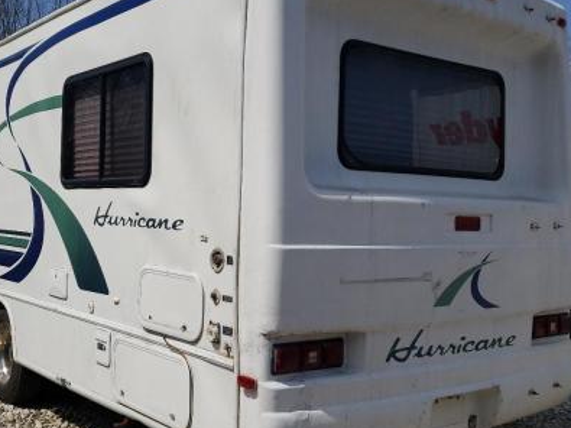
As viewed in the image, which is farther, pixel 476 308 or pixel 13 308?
pixel 13 308

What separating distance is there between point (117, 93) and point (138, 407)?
5.86 feet

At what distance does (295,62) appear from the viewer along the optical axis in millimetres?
3267

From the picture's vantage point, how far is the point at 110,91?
14.1ft

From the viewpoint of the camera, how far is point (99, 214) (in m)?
4.31

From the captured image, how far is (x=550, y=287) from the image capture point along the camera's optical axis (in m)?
4.41

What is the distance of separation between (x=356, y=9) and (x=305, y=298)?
57.9 inches

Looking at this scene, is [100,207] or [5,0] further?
[5,0]

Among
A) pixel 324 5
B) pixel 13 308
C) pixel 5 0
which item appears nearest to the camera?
pixel 324 5

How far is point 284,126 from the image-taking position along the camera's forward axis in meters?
3.21

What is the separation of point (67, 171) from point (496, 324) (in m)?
2.78

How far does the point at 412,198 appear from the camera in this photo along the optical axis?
3692 mm

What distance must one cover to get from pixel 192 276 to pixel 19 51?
2853 mm

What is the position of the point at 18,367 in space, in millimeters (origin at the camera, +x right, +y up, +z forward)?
(-2014, -1160, 5409)

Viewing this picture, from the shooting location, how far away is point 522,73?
4.64 meters

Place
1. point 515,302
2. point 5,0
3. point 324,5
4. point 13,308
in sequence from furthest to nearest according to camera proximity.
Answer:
1. point 5,0
2. point 13,308
3. point 515,302
4. point 324,5

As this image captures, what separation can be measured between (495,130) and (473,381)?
1.50 m

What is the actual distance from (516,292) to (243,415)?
5.96ft

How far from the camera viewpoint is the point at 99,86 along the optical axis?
14.4ft

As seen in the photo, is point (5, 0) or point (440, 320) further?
point (5, 0)

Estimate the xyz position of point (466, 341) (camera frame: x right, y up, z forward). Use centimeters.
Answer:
(95, -68, 397)

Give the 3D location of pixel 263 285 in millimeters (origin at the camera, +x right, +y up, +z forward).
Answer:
(-95, -307, 3155)

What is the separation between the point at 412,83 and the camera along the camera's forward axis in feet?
13.1
